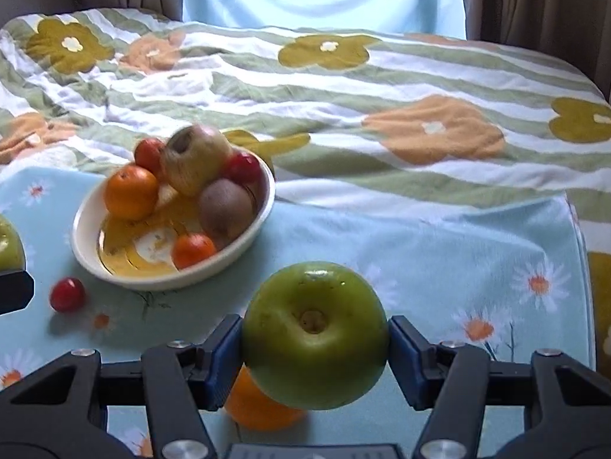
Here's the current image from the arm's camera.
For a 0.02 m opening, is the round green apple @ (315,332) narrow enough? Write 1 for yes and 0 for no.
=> 0
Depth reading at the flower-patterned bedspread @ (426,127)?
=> 0.835 m
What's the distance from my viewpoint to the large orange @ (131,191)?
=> 0.391 m
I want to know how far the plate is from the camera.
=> 0.402 m
